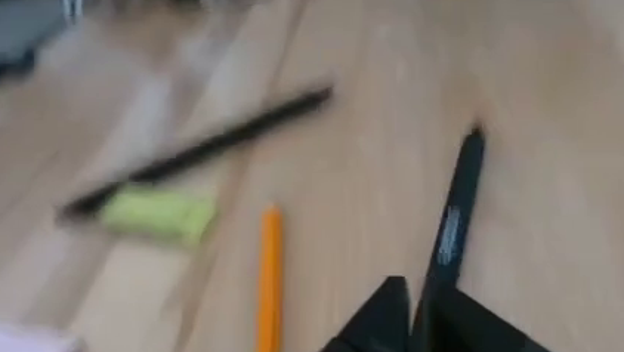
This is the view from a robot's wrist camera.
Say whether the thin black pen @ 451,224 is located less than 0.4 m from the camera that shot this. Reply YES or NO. YES
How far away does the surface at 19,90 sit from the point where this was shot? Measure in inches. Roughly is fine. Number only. 15
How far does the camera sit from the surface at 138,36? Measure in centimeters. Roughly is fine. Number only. 41
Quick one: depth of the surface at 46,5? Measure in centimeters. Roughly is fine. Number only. 54
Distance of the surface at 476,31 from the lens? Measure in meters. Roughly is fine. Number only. 0.29
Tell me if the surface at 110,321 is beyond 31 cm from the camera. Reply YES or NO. NO
